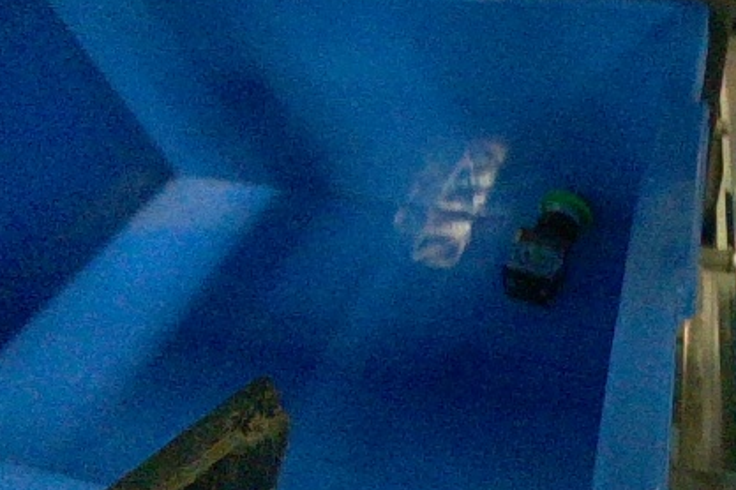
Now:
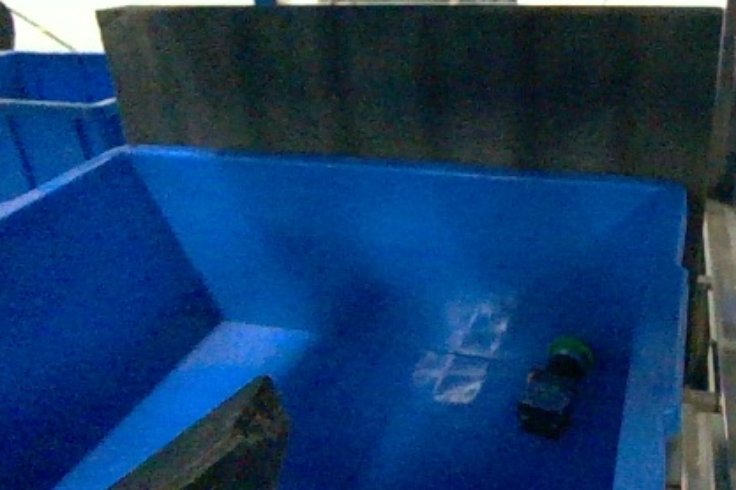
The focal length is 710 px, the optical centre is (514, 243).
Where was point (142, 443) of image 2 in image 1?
[82, 314]
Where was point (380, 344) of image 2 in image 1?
[349, 201]
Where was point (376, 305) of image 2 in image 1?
[342, 157]
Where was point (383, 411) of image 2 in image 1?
[352, 277]
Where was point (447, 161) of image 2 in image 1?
out of view
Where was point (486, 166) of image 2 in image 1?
out of view
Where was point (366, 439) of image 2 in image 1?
[331, 309]
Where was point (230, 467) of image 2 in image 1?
on the gripper
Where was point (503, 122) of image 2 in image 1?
out of view
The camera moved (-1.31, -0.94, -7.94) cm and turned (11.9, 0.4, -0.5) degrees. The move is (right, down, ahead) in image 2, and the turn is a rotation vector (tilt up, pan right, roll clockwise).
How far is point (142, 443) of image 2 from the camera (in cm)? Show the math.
Same point in image 1: (82, 314)
Lens distortion: small
With the camera's turn undone = (82, 314) rotated by (-11.9, -0.4, 0.5) degrees = (55, 465)
Disparity in x = 55 - 142 = -87 px
Pixels from centre = 55 - 514 = -459 px
Depth = (focal length * move right - pixels from centre * move ahead) / disparity = (710 * (-1.31) - (-459) * (-7.94)) / (-87) = (-930.1 - 3644.46) / (-87) = -4574.56 / (-87) = 52.6 cm
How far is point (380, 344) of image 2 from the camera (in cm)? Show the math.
Same point in image 1: (349, 201)
Lens distortion: small
With the camera's turn undone = (349, 201) rotated by (-11.9, -0.4, 0.5) degrees = (342, 348)
Disparity in x = 342 - 380 = -38 px
Pixels from centre = 342 - 514 = -172 px
Depth = (focal length * move right - pixels from centre * move ahead) / disparity = (710 * (-1.31) - (-172) * (-7.94)) / (-38) = (-930.1 - 1365.68) / (-38) = -2295.78 / (-38) = 60.4 cm
